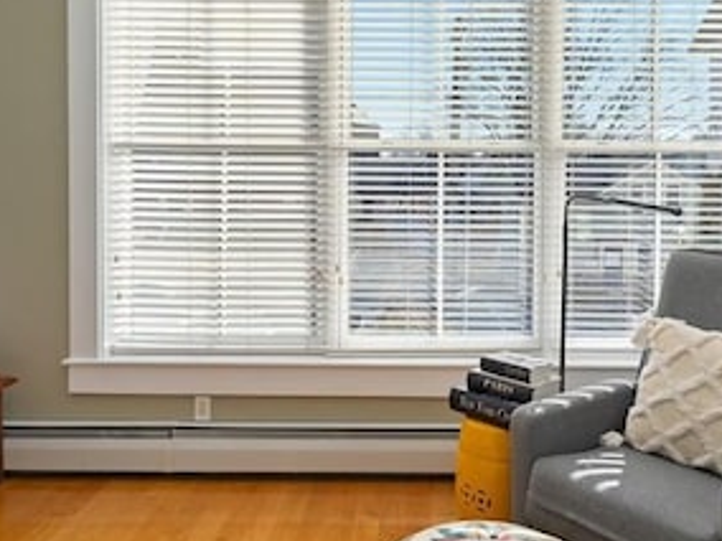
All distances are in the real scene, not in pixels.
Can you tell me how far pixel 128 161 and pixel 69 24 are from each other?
1.98 feet

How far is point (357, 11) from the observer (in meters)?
2.89

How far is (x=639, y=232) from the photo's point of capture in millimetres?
2881

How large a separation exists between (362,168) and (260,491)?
1.37 meters

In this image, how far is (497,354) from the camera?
272 centimetres

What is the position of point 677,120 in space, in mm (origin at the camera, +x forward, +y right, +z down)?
(2790, 1334, -632)

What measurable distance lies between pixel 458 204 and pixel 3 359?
201cm

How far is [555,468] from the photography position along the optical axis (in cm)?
198

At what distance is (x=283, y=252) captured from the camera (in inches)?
120

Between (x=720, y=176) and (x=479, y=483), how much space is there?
63.7 inches

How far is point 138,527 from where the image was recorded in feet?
9.03

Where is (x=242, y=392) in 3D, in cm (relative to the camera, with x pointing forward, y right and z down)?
(308, -47, 49)

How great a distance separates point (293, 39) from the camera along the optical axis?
2.93 m

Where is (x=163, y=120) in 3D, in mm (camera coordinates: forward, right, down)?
(3037, -811, -645)

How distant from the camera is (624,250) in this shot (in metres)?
2.89

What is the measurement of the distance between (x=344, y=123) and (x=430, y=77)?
411 mm

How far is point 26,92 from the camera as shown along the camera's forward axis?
120 inches
